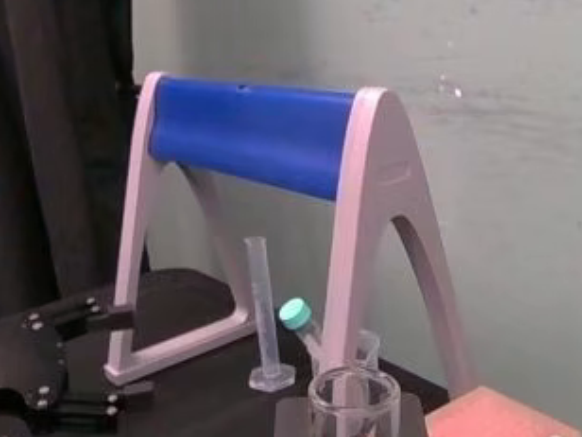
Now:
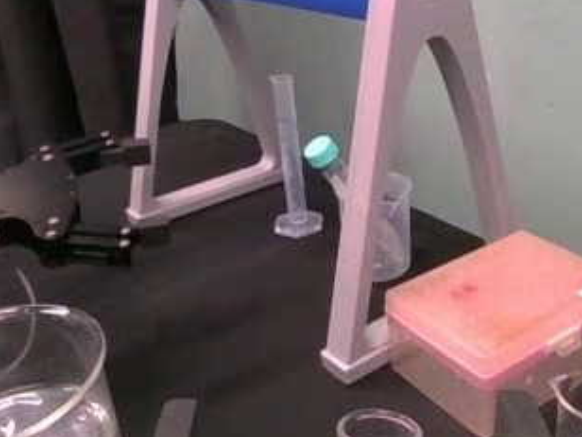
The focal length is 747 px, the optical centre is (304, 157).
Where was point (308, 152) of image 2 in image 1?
[283, 314]
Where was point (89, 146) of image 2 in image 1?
[76, 313]
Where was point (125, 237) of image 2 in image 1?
[112, 404]
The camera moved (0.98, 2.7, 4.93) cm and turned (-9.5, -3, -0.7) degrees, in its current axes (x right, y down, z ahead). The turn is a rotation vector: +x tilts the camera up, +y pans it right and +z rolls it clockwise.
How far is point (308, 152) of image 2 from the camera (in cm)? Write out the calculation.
In image 1: (283, 314)
Lens distortion: small
Without the rotation = (283, 314) rotated by (9.5, 3, 0.7) degrees = (321, 188)
Parallax in y = 188 - 152 = 36 px
Pixels from centre = 188 - 157 = 31 px
Depth = (focal length * move down - pixels from centre * move ahead) / parallax = (747 * 2.7 - 31 * 4.93) / 36 = (2016.9 - 152.83) / 36 = 1864.07 / 36 = 51.8 cm
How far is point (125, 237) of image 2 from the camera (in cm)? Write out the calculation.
In image 1: (112, 404)
Lens distortion: small
Without the rotation = (112, 404) rotated by (9.5, 3, 0.7) degrees = (158, 269)
Parallax in x = 158 - 125 = 33 px
Pixels from centre = 158 - 304 = -146 px
Depth = (focal length * move right - pixels from centre * move ahead) / parallax = (747 * 0.98 - (-146) * 4.93) / 33 = (732.06 - (-719.78)) / 33 = 1451.84 / 33 = 44.0 cm
